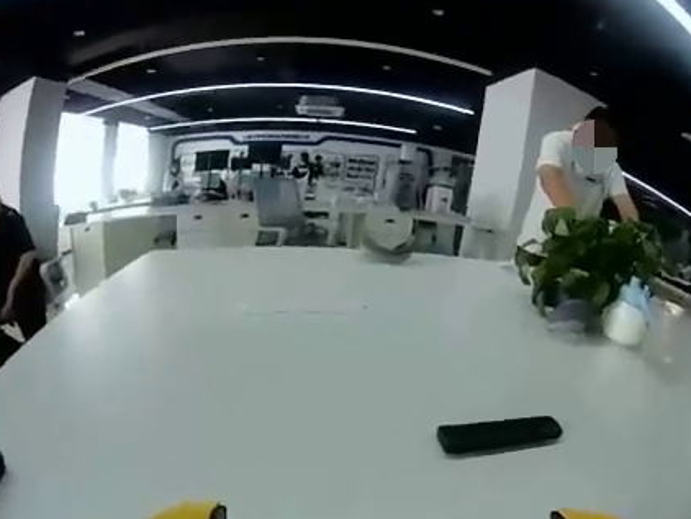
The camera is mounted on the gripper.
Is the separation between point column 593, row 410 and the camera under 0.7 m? yes
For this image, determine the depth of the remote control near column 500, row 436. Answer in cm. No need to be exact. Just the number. 29
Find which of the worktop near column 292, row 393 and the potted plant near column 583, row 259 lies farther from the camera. potted plant
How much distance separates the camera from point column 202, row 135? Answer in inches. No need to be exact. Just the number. 216
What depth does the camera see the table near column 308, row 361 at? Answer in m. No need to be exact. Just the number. 0.45
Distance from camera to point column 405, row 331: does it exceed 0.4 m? yes
